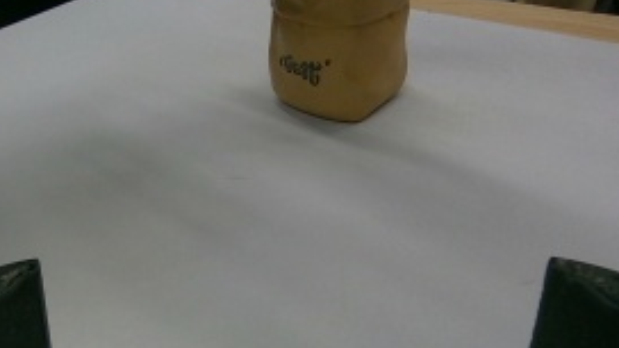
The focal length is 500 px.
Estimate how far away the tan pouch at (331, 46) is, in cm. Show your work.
Actual span ≈ 7.9 cm
Edge pixels: (269, 46), (406, 46)
Apparent span = 406 − 269 = 137 px
Distance from the camera = focal length × actual span / apparent span = 500 × 7.9 / 137 = 28.8 cm
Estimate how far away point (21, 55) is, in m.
0.48
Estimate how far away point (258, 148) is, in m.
0.29
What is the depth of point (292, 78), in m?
0.30
